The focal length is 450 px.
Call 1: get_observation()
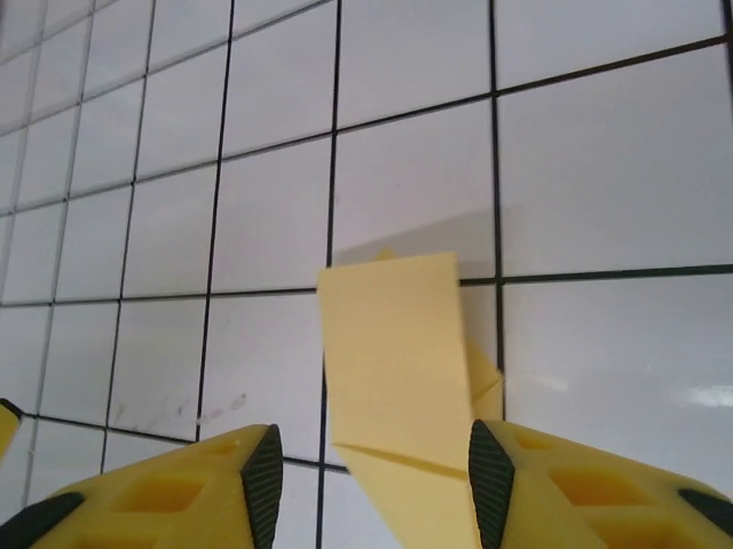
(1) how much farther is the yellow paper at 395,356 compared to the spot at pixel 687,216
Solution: 45 mm
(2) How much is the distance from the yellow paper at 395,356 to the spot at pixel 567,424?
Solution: 85 mm
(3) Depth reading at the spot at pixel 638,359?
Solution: 189 mm
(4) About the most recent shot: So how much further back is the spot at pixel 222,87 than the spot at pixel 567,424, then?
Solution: 146 mm
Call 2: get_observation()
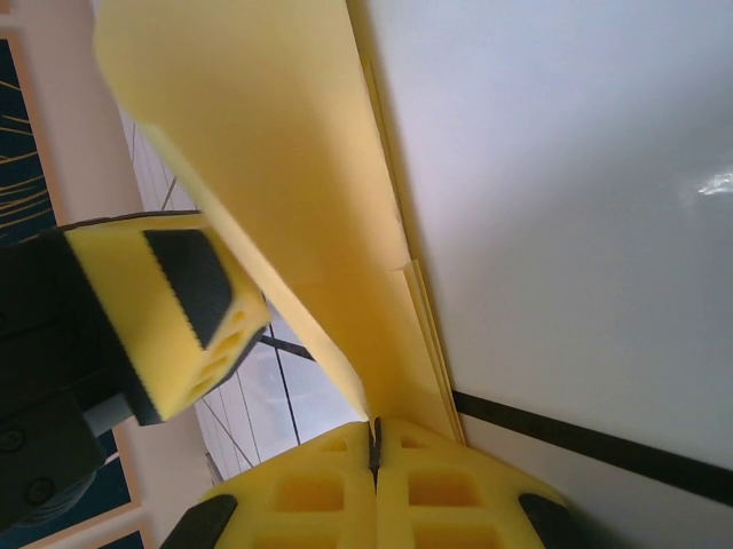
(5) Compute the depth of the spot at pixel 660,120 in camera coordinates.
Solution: 41 mm
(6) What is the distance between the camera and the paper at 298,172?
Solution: 80 mm
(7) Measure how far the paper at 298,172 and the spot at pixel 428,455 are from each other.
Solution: 53 mm
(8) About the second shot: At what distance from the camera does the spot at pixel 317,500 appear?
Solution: 72 mm
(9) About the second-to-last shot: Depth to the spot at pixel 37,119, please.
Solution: 483 mm
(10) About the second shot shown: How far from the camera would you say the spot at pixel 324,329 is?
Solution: 83 mm
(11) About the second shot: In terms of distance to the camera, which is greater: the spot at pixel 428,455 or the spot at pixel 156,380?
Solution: the spot at pixel 156,380
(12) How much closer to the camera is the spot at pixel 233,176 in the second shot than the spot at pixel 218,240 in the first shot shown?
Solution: 239 mm
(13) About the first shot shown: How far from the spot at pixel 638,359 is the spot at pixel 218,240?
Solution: 263 mm
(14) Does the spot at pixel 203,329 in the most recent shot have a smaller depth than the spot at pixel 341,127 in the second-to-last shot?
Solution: yes
